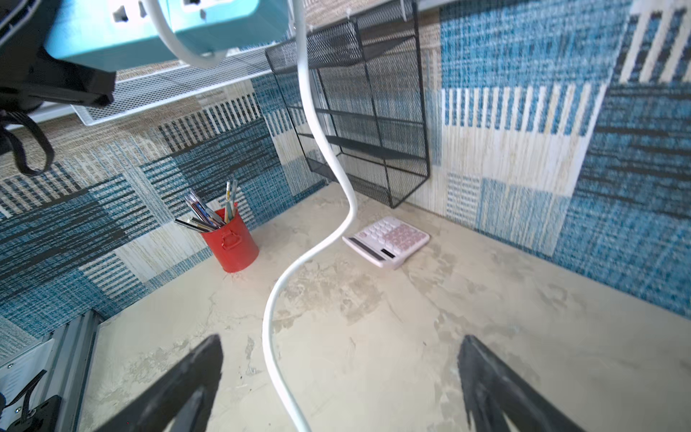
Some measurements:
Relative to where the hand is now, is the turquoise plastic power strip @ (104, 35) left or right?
left

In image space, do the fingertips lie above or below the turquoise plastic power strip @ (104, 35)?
below

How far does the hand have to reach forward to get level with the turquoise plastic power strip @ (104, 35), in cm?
11.1 cm

